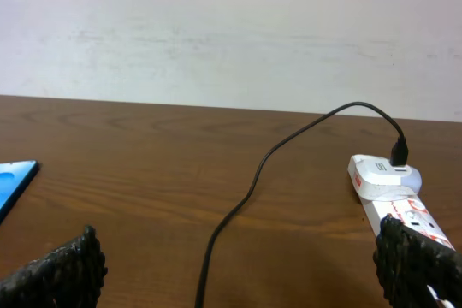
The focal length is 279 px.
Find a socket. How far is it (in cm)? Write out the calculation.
Location: (398, 193)
Opposite edges: (368, 219), (417, 195)
Size in the image = sqrt((417 - 368)^2 + (219 - 195)^2) = 55 px
Physical size: about 6.6 cm
Distance = focal length * physical size / size in the image = 279 * 6.6 / 55 = 33.5 cm
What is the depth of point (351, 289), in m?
0.260
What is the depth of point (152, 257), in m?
0.289
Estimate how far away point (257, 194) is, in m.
0.376
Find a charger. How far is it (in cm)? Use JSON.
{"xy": [252, 183], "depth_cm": 39.1}
